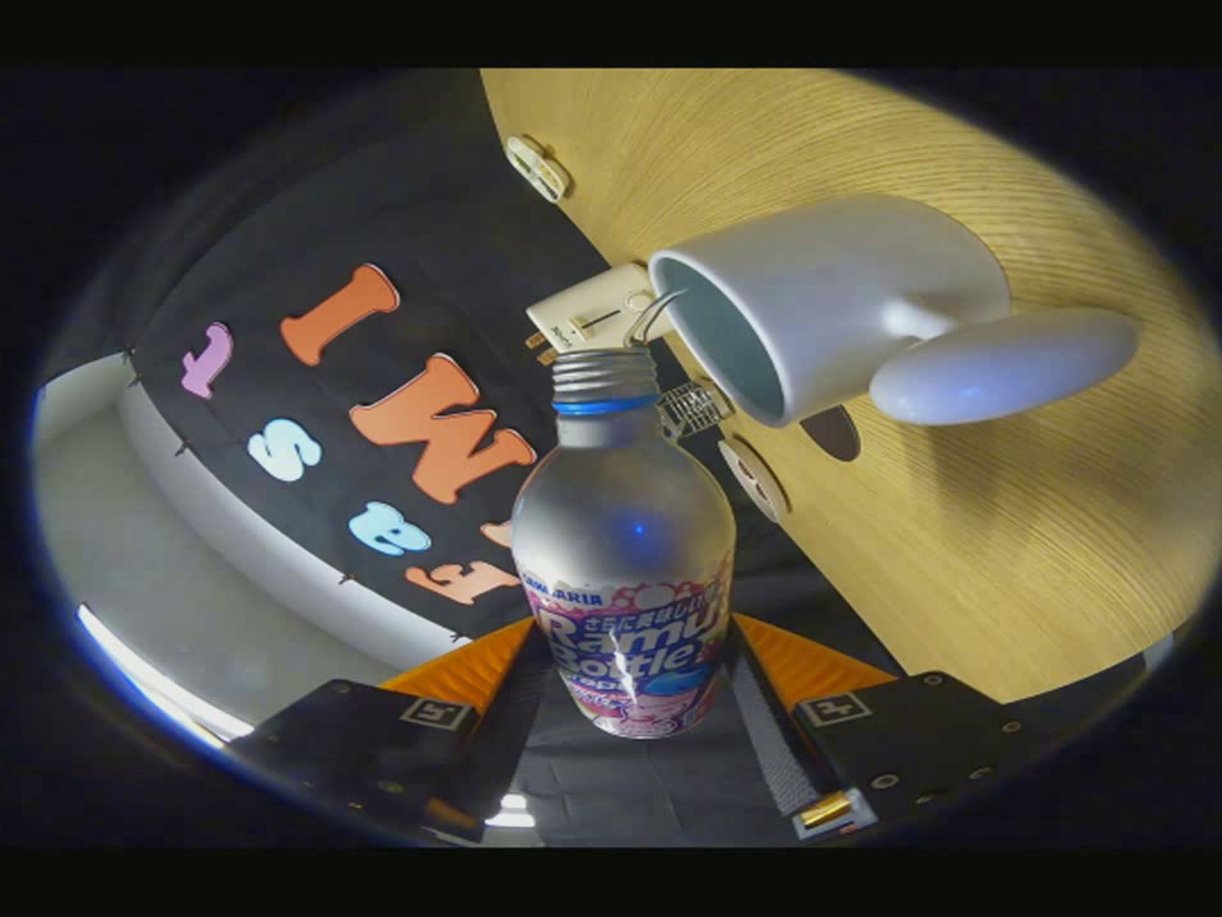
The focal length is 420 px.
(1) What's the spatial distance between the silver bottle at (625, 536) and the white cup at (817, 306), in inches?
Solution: 3.3
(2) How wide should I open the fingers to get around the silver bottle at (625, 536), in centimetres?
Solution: 6.0
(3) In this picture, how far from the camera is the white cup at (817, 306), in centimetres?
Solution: 9.0
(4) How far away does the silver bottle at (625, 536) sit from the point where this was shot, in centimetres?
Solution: 9.9
